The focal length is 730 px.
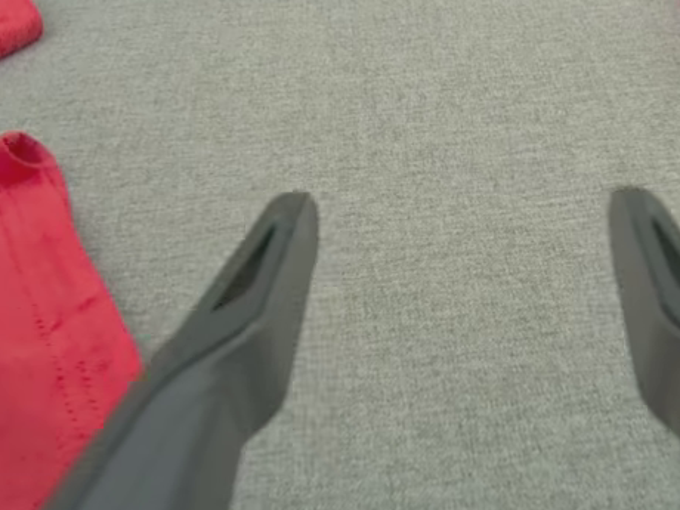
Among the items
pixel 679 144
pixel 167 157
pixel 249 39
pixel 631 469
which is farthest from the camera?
pixel 249 39

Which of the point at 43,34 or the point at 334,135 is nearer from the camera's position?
the point at 334,135

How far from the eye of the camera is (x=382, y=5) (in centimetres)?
31.2

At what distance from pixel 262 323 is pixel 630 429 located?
12.5 cm

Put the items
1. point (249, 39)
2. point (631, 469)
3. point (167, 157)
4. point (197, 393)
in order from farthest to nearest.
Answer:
1. point (249, 39)
2. point (167, 157)
3. point (631, 469)
4. point (197, 393)

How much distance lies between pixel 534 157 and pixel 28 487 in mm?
166

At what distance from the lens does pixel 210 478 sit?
0.079 metres

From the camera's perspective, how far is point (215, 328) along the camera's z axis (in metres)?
0.087

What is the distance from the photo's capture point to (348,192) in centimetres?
23.5

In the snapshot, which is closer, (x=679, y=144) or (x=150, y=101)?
(x=679, y=144)

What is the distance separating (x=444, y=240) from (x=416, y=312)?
2.6 cm

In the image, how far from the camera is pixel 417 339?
0.200 meters

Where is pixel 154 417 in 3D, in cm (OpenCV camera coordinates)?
(-1.8, 1.6, 7.8)

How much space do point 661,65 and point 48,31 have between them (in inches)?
10.30

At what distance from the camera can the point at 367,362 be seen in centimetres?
19.8

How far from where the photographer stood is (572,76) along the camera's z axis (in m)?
0.261

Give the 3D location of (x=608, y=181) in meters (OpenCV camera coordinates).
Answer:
(0.086, -0.023, 0.225)

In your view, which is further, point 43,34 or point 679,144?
point 43,34

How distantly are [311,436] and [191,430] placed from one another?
115mm

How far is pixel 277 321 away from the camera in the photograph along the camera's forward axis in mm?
91

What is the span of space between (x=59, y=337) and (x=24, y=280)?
2.7 cm

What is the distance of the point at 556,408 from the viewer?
0.184m

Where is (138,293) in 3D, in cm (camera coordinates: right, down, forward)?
(-5.7, 1.0, 22.1)
